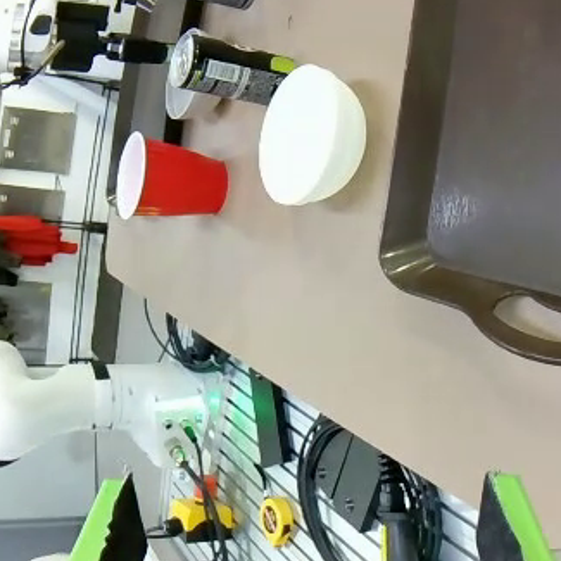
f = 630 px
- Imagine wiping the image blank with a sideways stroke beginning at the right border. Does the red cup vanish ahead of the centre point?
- no
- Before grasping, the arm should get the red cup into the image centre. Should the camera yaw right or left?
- left
